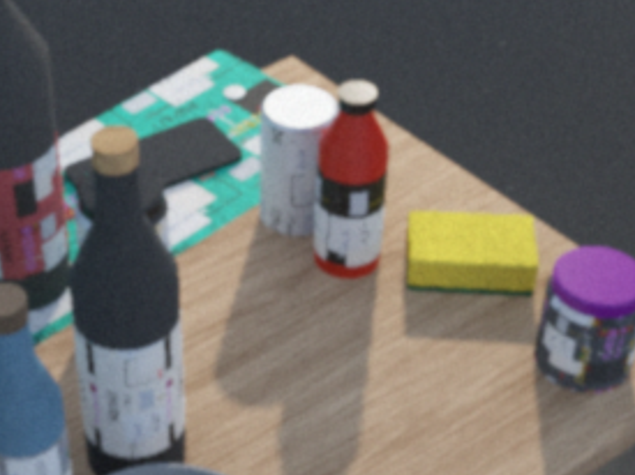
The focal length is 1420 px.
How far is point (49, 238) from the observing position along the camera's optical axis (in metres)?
1.154

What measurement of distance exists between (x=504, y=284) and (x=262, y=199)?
221 mm

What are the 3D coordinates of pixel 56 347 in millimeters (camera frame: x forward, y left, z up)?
(1161, 215, -91)

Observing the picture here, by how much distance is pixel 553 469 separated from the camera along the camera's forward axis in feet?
3.576

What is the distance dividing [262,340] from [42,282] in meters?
0.190

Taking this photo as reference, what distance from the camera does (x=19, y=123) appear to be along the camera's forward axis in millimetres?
1065

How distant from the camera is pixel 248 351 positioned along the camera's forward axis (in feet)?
3.828

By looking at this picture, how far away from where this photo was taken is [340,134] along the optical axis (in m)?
1.153

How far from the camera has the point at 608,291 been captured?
1.096m

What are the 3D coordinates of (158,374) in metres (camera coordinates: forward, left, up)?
(0.979, 0.110, -0.095)

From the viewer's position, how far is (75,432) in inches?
43.00

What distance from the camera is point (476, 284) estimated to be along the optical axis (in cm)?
122.1
